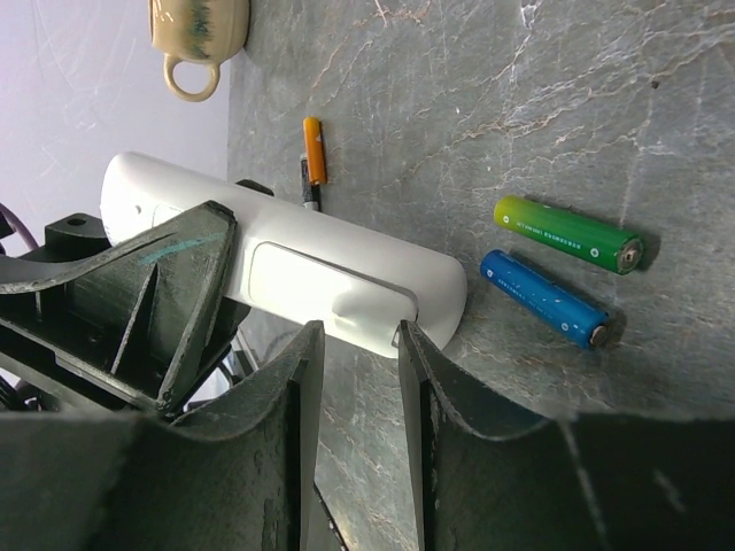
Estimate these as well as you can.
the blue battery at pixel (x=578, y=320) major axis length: 0.042 metres
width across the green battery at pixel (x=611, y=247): 0.010 metres
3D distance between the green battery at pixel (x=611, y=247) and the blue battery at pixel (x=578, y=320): 0.021 metres
